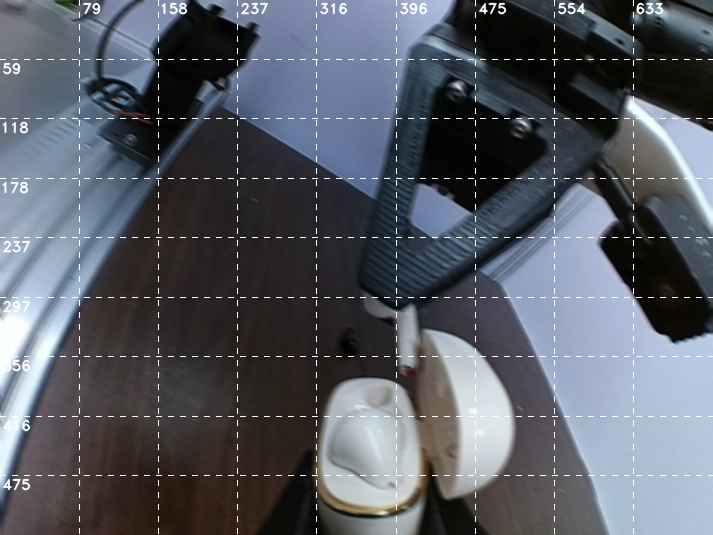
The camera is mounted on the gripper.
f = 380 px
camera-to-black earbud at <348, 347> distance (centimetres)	33.7
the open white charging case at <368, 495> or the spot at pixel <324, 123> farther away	spot at pixel <324, 123>
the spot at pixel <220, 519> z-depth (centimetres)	16.4
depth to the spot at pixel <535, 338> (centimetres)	72.8
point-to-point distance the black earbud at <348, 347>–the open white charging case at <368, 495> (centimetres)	27.4
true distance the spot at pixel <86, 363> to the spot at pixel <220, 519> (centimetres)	11.5
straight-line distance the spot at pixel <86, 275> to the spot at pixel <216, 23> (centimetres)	25.3
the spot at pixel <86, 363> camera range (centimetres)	17.1
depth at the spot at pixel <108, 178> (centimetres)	26.8
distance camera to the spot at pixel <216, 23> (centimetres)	28.8
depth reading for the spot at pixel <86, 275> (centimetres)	20.4
